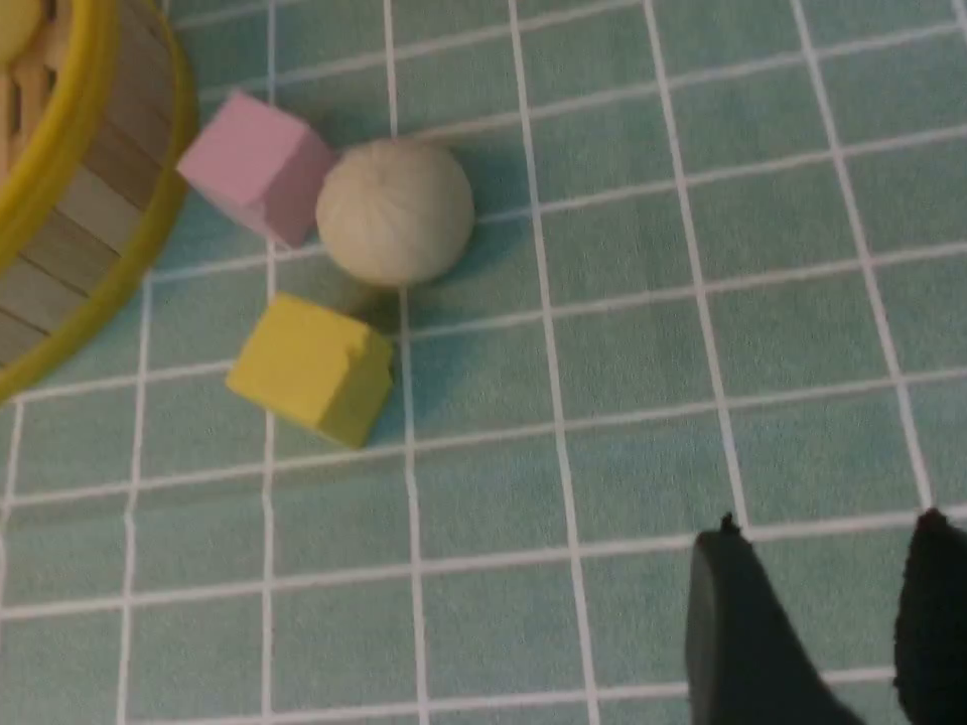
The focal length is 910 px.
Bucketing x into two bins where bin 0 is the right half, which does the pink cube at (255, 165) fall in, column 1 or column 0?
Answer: column 1
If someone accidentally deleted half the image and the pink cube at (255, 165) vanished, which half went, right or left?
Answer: left
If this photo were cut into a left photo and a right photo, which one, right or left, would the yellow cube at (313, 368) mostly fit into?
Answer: left
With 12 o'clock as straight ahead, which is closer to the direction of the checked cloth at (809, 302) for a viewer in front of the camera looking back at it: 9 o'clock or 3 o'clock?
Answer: 9 o'clock
